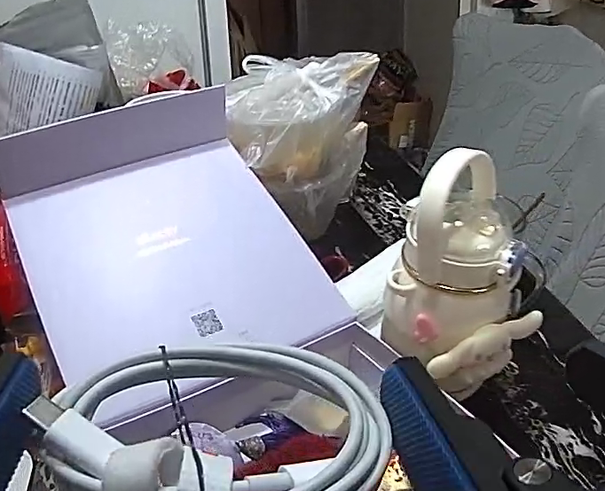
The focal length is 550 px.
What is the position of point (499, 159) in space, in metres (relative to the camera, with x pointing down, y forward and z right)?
(-0.144, 0.909, 0.352)

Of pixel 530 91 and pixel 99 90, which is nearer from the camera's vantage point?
pixel 99 90

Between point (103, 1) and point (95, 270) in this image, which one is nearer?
point (95, 270)

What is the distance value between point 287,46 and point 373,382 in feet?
12.580

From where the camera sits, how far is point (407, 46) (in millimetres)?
2491

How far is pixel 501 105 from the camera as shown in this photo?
92.3 centimetres

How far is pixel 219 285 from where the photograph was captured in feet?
1.366

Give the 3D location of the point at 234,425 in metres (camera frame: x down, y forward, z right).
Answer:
(0.138, 0.398, -0.048)

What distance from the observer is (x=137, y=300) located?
0.390 m

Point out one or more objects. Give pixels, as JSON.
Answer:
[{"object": "coiled white cable", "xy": [253, 413]}]

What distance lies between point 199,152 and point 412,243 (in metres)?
0.229

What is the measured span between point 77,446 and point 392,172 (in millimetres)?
738

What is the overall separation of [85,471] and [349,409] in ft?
0.183

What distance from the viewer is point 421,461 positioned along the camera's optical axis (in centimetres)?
9.5

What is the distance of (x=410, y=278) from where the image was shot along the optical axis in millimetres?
380

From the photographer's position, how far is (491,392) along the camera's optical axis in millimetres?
438

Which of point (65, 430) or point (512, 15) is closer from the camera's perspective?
point (65, 430)

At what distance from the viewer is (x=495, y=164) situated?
920mm
